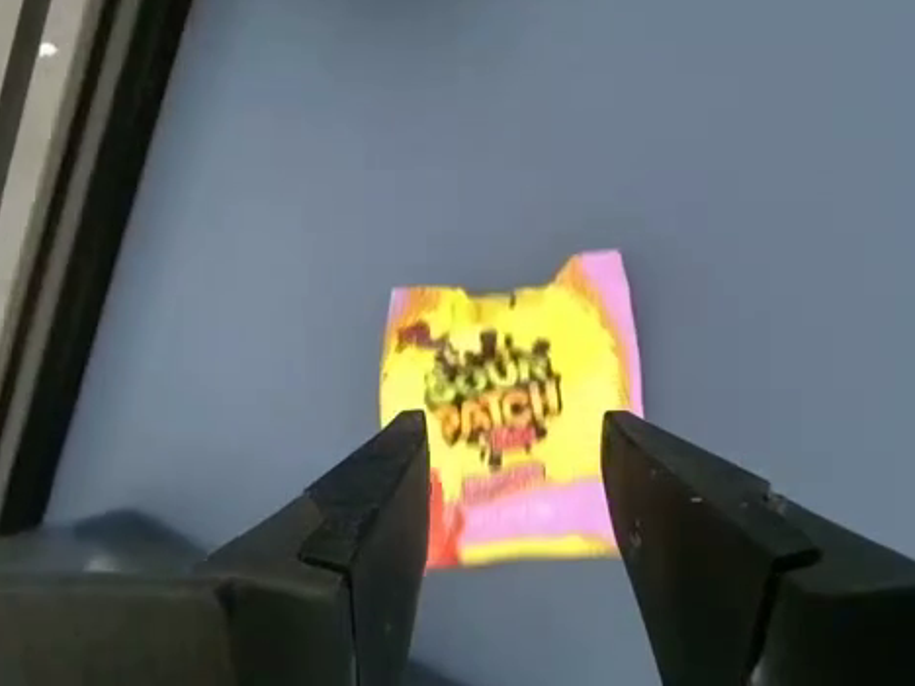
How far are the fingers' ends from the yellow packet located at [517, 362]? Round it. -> About 6 cm
